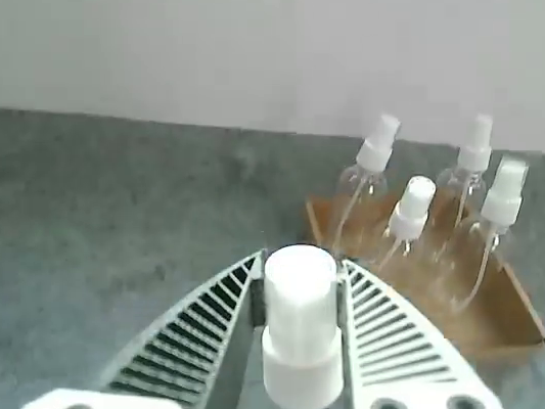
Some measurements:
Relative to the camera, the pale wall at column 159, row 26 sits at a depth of 446 mm.
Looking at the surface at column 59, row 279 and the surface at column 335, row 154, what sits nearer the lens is the surface at column 59, row 279.
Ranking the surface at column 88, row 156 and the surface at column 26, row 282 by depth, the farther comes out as the surface at column 88, row 156.
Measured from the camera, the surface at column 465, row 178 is 358 mm away.
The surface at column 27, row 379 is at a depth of 330 mm.
